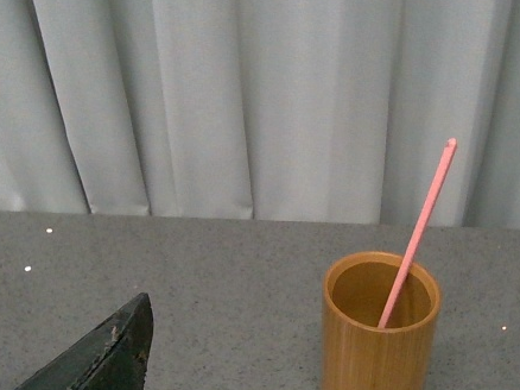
Question: Check the distance from my fingertips to the cup @ 373,366. Report lengths in inches.
Answer: 9.3 inches

